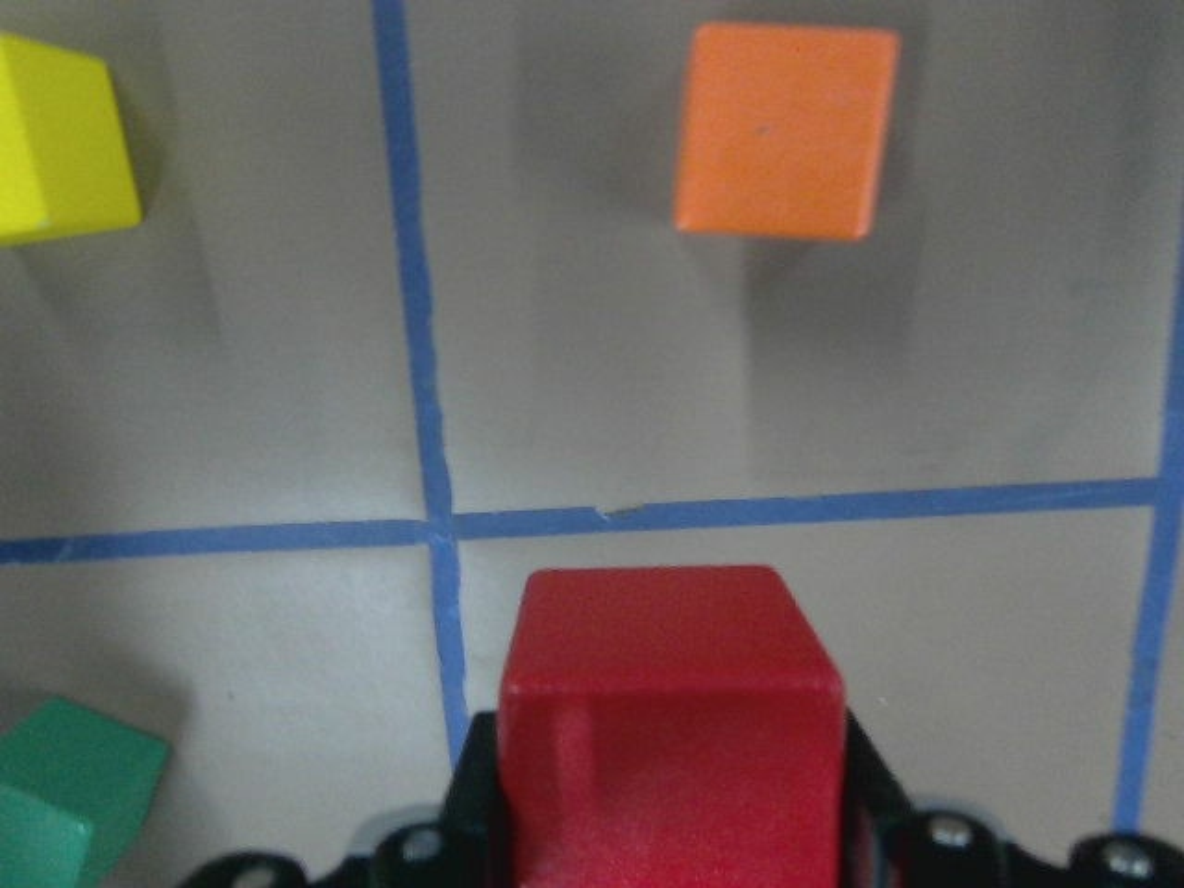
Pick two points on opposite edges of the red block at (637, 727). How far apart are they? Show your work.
Actual span ≈ 5.0 cm
Endpoints: (498, 727), (844, 727)
Span in the image = 844 - 498 = 346 px
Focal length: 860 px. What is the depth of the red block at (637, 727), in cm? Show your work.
Distance from the camera = focal length × actual span / span in the image = 860 × 5.0 / 346 = 12.4 cm
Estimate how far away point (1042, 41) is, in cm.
24.9
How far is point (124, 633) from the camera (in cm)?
31.4
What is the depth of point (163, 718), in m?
0.32
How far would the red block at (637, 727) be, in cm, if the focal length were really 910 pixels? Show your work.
Distance from the camera = focal length × actual span / span in the image = 910 × 5.0 / 346 = 13.2 cm
